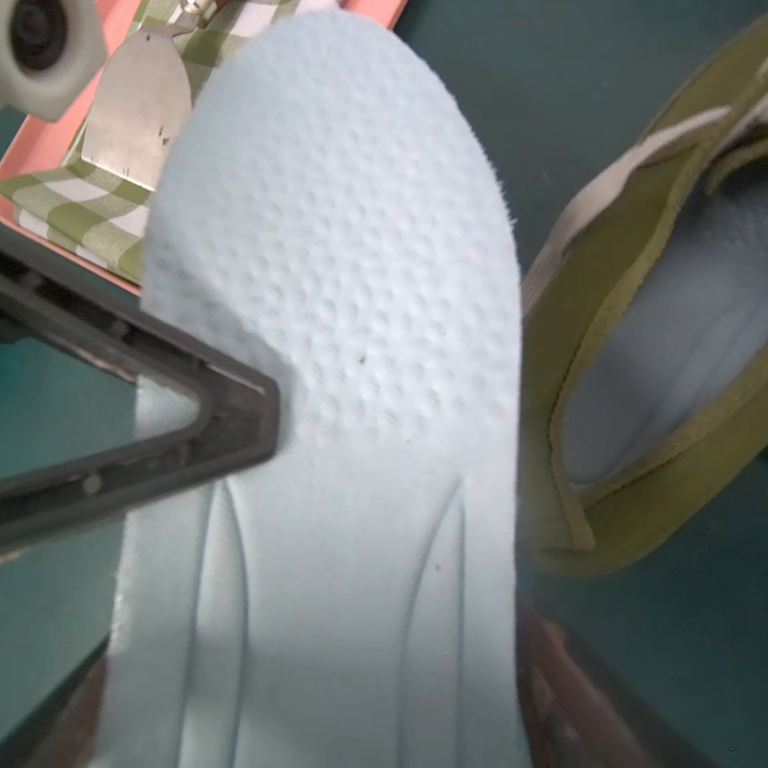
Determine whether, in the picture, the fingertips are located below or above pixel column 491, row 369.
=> below
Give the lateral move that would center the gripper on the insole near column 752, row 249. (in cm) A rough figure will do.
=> right: 18 cm
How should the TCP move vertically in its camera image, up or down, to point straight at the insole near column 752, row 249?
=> up
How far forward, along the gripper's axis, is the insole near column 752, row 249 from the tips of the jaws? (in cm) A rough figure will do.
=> 13 cm
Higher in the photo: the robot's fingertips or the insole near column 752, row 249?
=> the insole near column 752, row 249
